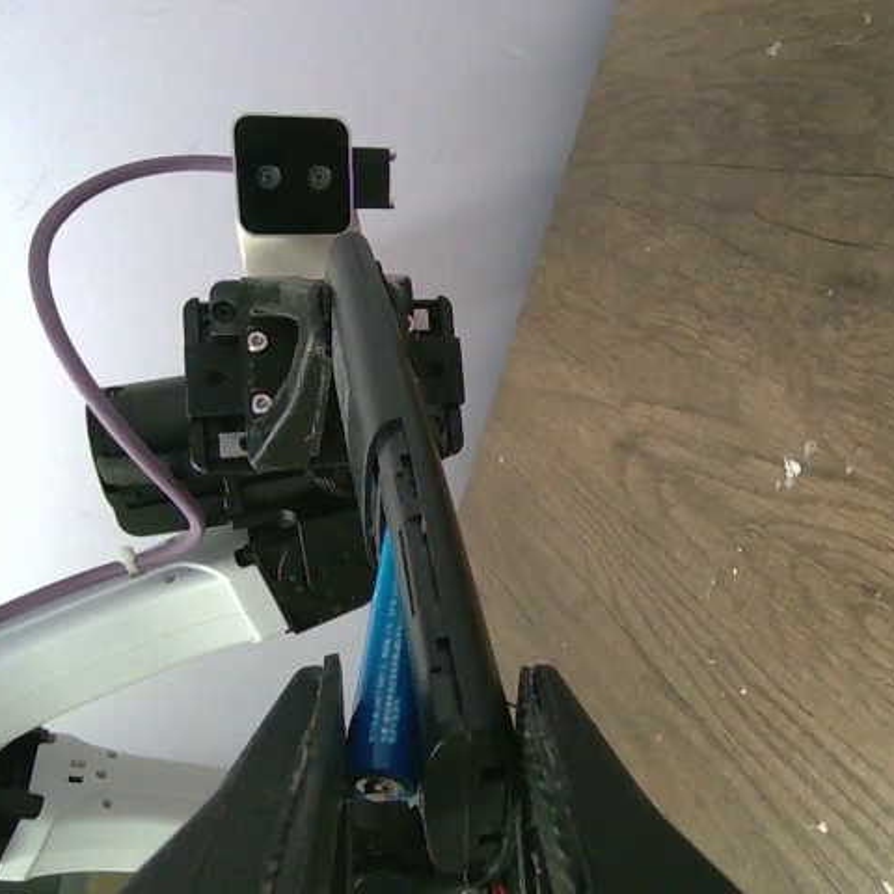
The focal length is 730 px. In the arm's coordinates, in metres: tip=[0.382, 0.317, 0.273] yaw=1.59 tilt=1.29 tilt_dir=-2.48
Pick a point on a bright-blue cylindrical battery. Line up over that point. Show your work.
Bright-blue cylindrical battery: pixel (384, 731)
Spot straight below the gripper: (464, 709)
Error right in the picture ~ 0.004 m
Error up in the picture ~ -0.003 m
Picture right, in the arm's axes = (cos(yaw), sin(yaw)) = (cos(1.59), sin(1.59)) = (-0.019, 1.000)
Picture up, in the arm's axes = (-sin(yaw), cos(yaw)) = (-1.000, -0.019)
Move = error right * picture right + error up * picture up = 0.004 * (-0.019, 1.000) + (-0.003) * (-1.000, -0.019) = (0.003, 0.004) m
Goal = tip + move = (0.382, 0.317) + (0.003, 0.004) = (0.385, 0.321) m
Distance to move = sqrt(0.003**2 + 0.004**2) = 0.005 m
Already lined up (within 0.02 m)? 0.005 < 0.02, so yes
